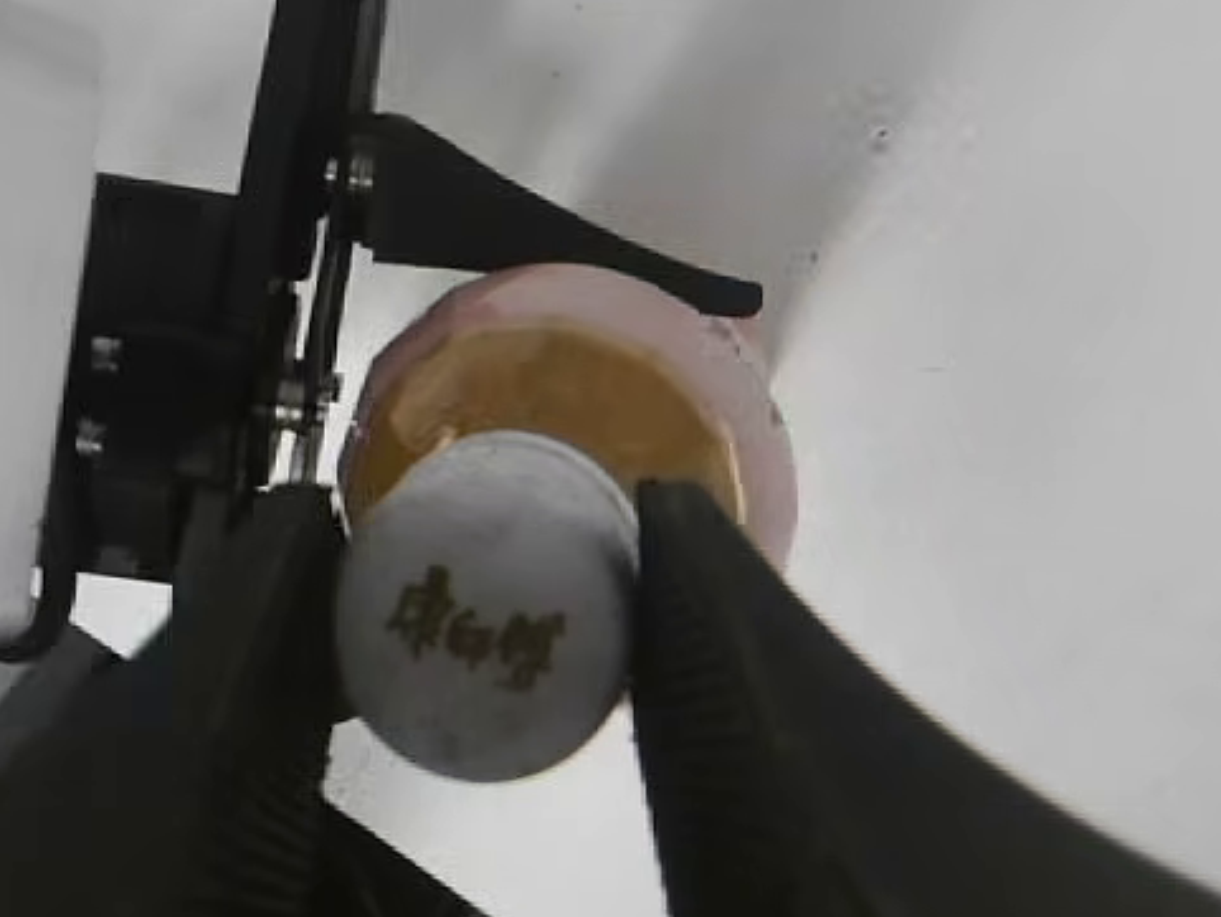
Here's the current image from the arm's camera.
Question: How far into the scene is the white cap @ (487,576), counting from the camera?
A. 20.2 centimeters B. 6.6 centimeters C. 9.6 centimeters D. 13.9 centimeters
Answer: C. 9.6 centimeters

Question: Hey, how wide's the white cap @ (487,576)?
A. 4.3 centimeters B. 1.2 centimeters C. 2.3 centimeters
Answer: C. 2.3 centimeters

